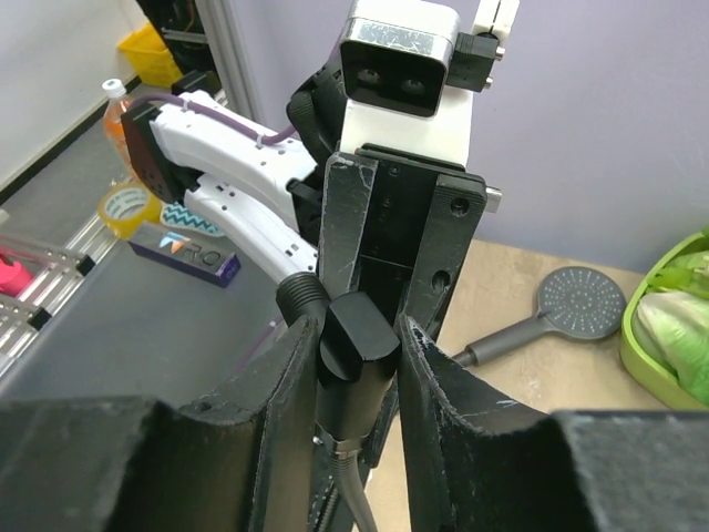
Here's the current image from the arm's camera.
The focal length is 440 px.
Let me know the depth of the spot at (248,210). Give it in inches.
about 18.9 inches
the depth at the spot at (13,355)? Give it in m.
about 0.645 metres
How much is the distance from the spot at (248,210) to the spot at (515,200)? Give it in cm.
about 42.2 centimetres
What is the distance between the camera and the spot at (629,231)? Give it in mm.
about 661 millimetres
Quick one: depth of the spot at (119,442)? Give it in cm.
about 3.2 centimetres
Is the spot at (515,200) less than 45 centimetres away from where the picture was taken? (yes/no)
no
